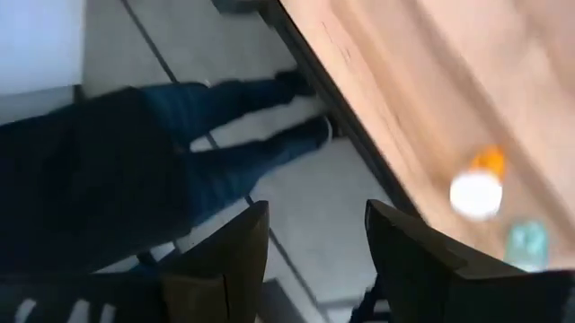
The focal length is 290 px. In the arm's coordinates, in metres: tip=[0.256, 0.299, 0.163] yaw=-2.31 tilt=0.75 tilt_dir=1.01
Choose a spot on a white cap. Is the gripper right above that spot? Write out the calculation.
White cap: pixel (476, 192)
Where the gripper would land: (457, 110)
Offset right in the image ≈ 0.034 m
Offset up in the image ≈ -0.033 m
Image right, in the arm's axes = (cos(yaw), sin(yaw)) = (cos(-2.31), sin(-2.31)) = (-0.674, -0.739)
Image up, in the arm's axes = (-sin(yaw), cos(yaw)) = (0.739, -0.674)
Move = offset right × image right + offset up × image up = 0.034 × (-0.674, -0.739) + (-0.033) × (0.739, -0.674) = (-0.047, -0.003) m
Goal = tip + move = (0.256, 0.299) + (-0.047, -0.003) = (0.209, 0.296) m
Distance to move = √((-0.047)² + (-0.003)²) = 0.047 m
Lined up (within 0.02 m)? 0.047 ≥ 0.02, so no
